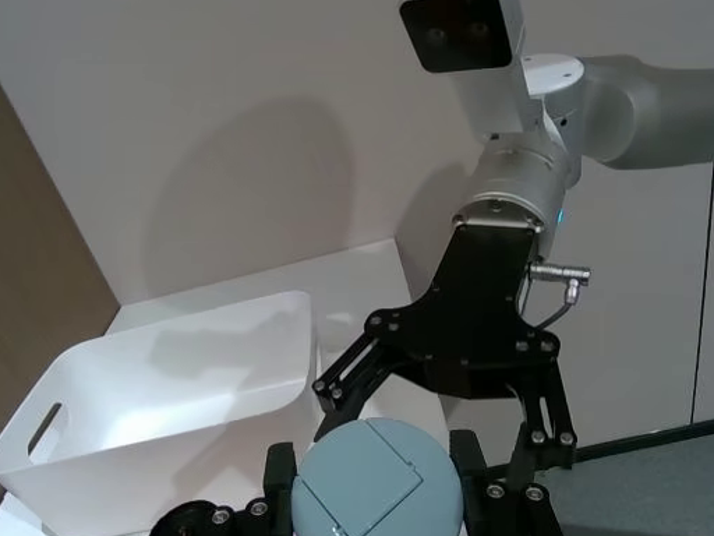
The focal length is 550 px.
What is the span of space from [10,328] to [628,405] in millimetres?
1153

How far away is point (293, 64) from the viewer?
80.5 centimetres

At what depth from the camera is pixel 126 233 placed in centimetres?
89.0

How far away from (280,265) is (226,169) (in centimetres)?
18.6

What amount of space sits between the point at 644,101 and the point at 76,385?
0.610 metres

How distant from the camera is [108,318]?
0.900 metres

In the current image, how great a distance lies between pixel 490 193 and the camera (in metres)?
0.297

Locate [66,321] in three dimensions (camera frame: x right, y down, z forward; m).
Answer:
(-0.423, 0.078, 0.790)

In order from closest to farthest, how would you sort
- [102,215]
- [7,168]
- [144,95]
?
[7,168], [144,95], [102,215]

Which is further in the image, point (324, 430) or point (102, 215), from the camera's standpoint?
point (102, 215)

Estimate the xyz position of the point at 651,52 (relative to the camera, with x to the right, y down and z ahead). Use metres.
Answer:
(0.449, -0.328, 0.841)

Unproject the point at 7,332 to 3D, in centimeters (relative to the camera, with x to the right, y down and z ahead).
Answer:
(-43.1, 8.0, 66.7)

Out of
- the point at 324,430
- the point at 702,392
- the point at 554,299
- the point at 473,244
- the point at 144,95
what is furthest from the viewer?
the point at 702,392

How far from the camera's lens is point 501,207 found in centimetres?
29.5

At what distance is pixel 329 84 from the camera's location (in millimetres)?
822

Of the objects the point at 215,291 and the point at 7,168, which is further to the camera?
the point at 215,291

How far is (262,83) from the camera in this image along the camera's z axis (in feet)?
2.665

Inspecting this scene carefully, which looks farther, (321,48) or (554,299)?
(554,299)

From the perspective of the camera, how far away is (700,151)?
382 millimetres

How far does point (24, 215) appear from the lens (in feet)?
2.467

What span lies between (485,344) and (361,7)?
0.676 meters

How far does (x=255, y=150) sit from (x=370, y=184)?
0.189 m

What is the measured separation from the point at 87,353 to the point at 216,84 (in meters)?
0.425
